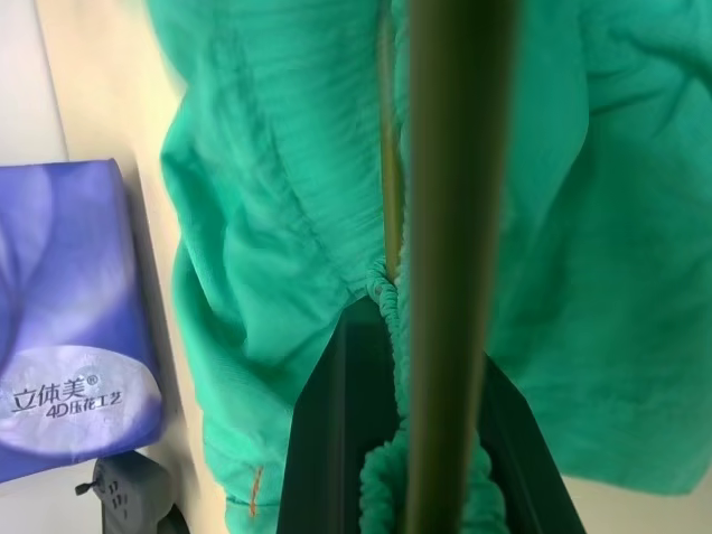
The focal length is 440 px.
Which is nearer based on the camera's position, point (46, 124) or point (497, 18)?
point (497, 18)

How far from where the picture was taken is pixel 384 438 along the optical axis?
0.209 feet

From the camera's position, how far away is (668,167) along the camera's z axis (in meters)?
0.106

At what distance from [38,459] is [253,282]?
0.327 m

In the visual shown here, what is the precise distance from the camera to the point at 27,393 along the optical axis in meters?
0.321

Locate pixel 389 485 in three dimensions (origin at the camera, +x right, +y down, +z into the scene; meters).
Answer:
(0.005, 0.030, 0.060)

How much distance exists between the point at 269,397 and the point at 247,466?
25 mm

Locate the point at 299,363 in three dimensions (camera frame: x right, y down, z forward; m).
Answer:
(-0.014, 0.024, 0.108)

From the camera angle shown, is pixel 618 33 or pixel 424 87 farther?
pixel 618 33

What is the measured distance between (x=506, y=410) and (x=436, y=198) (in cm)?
3.8

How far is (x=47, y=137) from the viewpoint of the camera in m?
0.505

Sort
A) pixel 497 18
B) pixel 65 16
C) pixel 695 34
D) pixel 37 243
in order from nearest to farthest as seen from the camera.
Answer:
pixel 497 18 → pixel 695 34 → pixel 37 243 → pixel 65 16

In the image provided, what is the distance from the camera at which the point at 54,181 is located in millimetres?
347

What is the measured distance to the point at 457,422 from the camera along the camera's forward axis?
0.067m

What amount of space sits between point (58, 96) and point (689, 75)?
24.70 inches

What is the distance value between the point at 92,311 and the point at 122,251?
0.174 feet

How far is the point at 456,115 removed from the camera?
74mm

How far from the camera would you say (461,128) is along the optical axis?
7.4 cm

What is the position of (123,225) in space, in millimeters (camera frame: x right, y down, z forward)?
(-192, -34, 363)

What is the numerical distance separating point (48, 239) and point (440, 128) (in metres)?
0.366

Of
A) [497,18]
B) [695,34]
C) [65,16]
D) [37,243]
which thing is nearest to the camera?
[497,18]

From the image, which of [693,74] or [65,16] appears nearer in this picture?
[693,74]

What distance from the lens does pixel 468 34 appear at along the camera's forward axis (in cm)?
7.0
